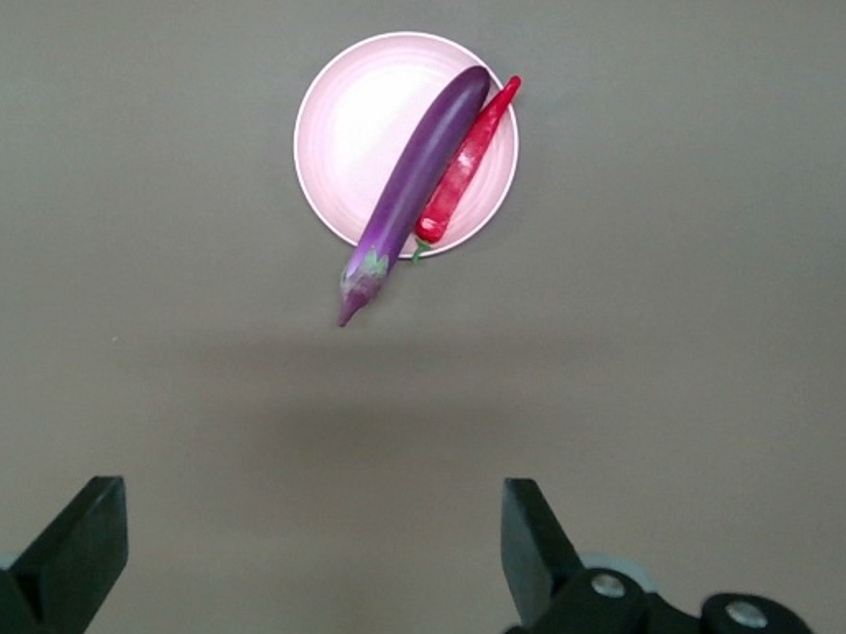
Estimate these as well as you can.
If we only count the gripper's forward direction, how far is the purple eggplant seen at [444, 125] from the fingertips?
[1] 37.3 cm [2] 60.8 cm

1

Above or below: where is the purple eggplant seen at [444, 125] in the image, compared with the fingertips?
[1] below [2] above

2

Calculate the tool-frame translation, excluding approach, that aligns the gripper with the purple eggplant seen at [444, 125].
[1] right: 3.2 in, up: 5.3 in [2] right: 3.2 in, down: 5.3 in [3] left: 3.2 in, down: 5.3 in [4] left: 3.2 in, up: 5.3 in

1

